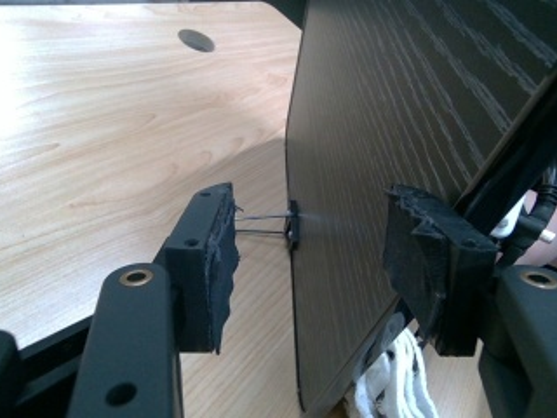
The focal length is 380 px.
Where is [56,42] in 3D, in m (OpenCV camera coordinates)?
(-0.221, -0.166, 0.371)

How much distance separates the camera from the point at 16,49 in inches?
13.44

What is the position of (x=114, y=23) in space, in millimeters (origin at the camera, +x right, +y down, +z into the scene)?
(-192, -216, 435)

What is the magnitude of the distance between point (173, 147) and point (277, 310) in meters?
0.178

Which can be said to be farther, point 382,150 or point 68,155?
point 68,155

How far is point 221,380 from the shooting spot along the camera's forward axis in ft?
0.792

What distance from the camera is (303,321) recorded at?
0.863ft

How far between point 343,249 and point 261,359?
4.55 inches

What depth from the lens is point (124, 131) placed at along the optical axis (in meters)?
0.337

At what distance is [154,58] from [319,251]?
317mm

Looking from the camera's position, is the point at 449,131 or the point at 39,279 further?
the point at 39,279

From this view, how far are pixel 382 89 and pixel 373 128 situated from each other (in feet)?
0.056

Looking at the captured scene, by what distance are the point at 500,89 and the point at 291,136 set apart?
1.079ft

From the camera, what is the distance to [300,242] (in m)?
0.302

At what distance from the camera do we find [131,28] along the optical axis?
442 mm

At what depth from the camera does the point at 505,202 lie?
0.265 feet

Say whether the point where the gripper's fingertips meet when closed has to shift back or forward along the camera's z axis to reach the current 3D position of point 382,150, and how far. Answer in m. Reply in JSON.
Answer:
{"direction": "forward", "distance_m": 0.047}

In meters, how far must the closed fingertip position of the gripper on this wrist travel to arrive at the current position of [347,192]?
0.094

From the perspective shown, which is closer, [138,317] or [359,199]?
[138,317]

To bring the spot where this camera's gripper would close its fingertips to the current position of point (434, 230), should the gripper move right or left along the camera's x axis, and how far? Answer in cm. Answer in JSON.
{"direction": "right", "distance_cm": 2.5}

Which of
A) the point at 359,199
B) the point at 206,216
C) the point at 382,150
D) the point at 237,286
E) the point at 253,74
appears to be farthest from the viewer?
the point at 253,74

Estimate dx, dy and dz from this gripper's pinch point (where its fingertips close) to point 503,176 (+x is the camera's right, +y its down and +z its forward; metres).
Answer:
(0.037, -0.008, -0.035)

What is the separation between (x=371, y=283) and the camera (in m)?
0.154

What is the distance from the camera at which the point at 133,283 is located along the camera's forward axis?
72 millimetres

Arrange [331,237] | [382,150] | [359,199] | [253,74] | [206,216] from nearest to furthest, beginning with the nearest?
[206,216]
[382,150]
[359,199]
[331,237]
[253,74]

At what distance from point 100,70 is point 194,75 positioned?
104 mm

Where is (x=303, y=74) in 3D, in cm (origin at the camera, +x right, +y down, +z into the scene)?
(2.3, -12.4, 34.7)
